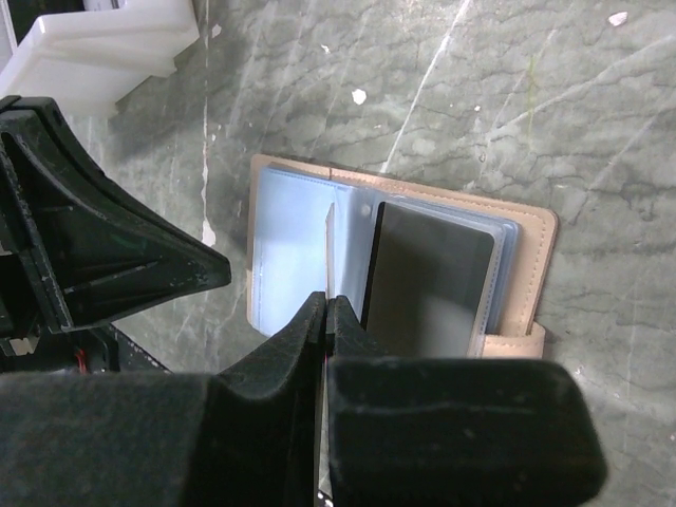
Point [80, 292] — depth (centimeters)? Point [80, 292] sits about 18.8 centimeters away.
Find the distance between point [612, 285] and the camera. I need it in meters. I'd estimate 0.137 meters.
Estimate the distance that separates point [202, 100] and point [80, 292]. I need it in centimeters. Best guess: 13.5 centimeters.
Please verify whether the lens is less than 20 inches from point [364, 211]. Yep.
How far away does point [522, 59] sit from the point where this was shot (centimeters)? About 14.2 centimeters from the camera.
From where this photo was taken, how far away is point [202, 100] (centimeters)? The camera is 25.6 centimeters from point [202, 100].
